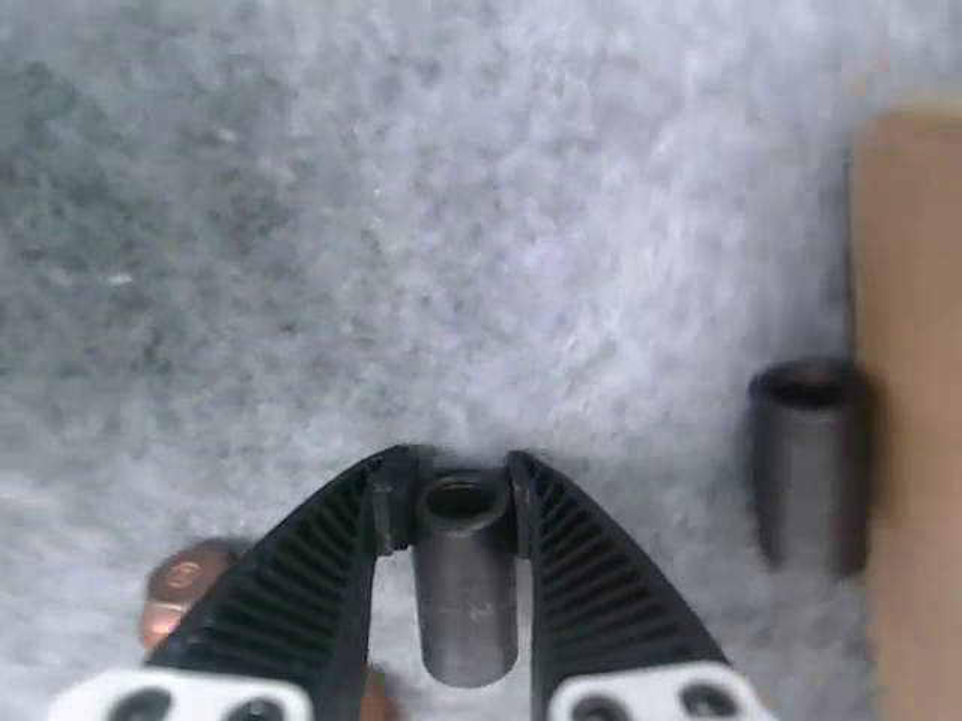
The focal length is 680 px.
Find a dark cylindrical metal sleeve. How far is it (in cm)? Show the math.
Pixel: (468, 603)
Endpoints: (465, 467), (465, 687)
Size in pixels = 687 - 467 = 220 px
Actual size: about 3.8 cm
Depth = focal length * actual size / size in pixels = 680 * 3.8 / 220 = 11.7 cm
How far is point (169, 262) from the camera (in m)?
0.105
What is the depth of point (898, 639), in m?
0.128
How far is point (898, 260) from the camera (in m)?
0.096
